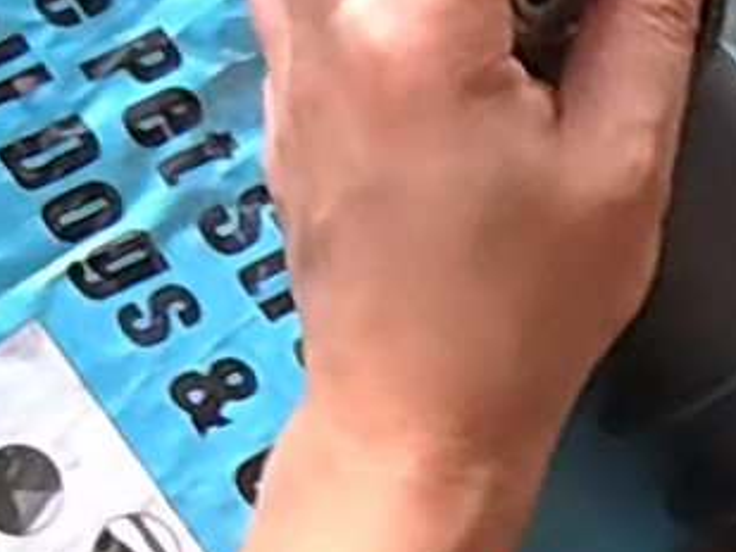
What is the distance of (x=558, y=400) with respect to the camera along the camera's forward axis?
0.872ft

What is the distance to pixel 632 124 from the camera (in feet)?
0.852

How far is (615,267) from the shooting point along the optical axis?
261mm

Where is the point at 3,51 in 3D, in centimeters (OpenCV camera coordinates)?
(-8.4, -5.2, 30.7)

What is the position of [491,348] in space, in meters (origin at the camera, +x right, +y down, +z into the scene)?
(0.021, 0.012, 0.255)

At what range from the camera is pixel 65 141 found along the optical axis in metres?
0.308

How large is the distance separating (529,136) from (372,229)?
0.104 ft

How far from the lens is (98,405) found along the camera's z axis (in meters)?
0.301

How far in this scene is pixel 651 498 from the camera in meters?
0.312

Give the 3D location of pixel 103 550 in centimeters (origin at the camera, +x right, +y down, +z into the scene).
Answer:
(-5.7, 5.9, 29.5)

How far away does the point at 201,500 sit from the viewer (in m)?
0.301

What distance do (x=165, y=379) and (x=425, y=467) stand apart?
0.073 m

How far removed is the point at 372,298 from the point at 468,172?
30 mm

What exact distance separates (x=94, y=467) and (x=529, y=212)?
0.112 meters

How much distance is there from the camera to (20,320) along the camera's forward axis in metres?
0.301

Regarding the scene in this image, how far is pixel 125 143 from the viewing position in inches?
12.22
